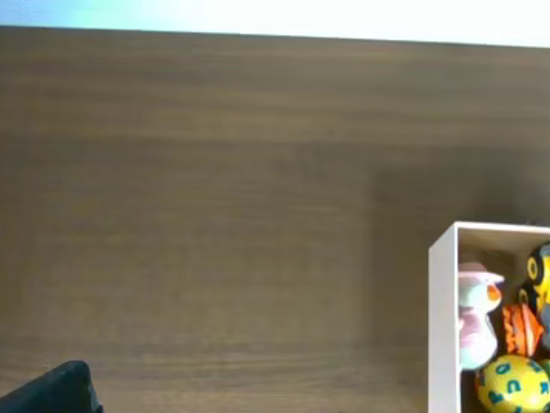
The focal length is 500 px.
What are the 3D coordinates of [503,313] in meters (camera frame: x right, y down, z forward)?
(0.228, 0.107, 0.473)

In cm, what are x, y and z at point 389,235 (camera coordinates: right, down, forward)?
(12.8, 3.2, 54.9)

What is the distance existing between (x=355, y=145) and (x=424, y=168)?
8.6 centimetres

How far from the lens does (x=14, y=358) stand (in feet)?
1.76

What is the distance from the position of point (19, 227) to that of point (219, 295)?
0.23 meters

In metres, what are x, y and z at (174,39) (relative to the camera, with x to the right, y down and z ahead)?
(-0.124, -0.212, 0.656)

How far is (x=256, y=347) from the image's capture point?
0.52 metres

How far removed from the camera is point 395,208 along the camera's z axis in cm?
55.9

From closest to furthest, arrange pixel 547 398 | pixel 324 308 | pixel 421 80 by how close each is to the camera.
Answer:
pixel 547 398 < pixel 324 308 < pixel 421 80

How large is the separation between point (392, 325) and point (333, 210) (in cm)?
14.2

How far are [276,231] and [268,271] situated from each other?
0.05 m

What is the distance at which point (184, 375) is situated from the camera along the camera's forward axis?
1.698 ft

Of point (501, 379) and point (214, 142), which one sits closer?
point (501, 379)

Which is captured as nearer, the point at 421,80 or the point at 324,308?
the point at 324,308

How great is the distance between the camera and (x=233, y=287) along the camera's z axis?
1.784ft

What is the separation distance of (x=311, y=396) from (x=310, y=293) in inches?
4.10

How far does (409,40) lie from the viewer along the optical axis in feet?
2.08

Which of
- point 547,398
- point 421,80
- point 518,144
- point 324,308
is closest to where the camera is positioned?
point 547,398

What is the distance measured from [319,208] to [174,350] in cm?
21.3

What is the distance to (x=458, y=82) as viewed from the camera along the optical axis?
0.61 m

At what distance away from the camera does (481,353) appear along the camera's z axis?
0.45 m

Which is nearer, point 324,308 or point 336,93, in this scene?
point 324,308

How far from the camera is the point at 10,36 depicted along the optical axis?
2.206 ft
